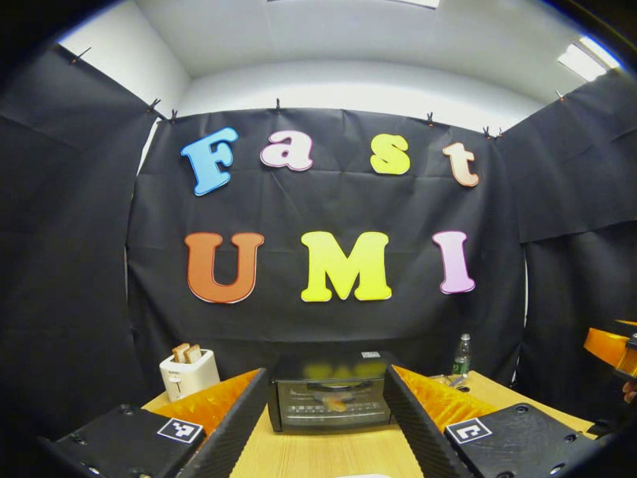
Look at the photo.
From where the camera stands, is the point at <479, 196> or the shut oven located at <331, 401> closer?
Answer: The shut oven located at <331, 401>
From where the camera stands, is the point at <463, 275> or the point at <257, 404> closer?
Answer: The point at <257, 404>
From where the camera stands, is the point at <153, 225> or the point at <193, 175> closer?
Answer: The point at <153, 225>
